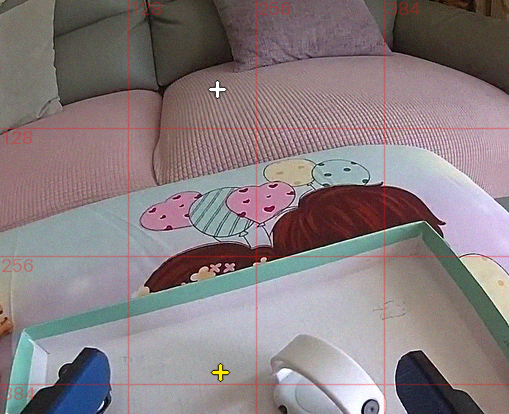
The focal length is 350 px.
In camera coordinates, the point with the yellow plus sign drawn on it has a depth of 0.182 m.
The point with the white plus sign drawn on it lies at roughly 0.625 m from the camera.
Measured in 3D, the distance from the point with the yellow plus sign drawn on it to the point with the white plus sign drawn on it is 0.549 m.
